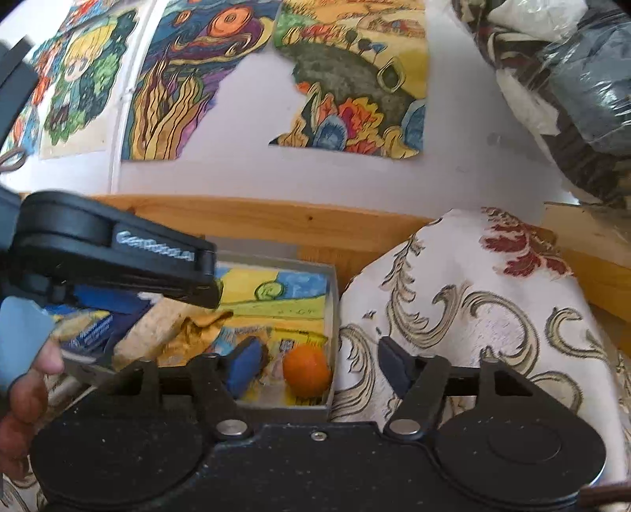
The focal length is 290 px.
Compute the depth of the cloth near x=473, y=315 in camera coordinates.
17.9 centimetres

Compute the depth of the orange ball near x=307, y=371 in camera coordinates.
18.4 centimetres

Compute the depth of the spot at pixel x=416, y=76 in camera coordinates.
39.6 centimetres

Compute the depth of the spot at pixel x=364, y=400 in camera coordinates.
19.0 centimetres

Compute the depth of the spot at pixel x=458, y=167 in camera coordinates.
43.1 centimetres

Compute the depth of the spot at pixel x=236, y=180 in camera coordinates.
44.7 centimetres

